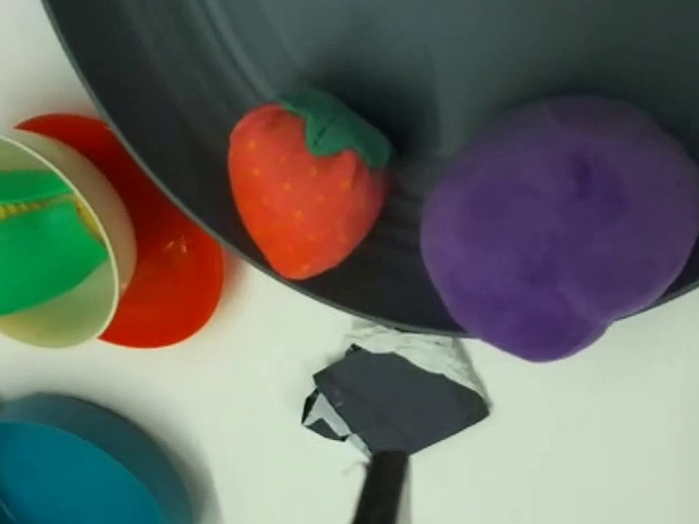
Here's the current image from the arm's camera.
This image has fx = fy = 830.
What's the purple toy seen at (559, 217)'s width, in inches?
My estimate is 3.1 in.

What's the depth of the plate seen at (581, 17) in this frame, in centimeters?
It's roughly 25.2 cm from the lens.

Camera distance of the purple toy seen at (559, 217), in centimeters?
Roughly 22.1 cm from the viewpoint.

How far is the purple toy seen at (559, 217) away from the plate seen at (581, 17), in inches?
roughly 2.9 in

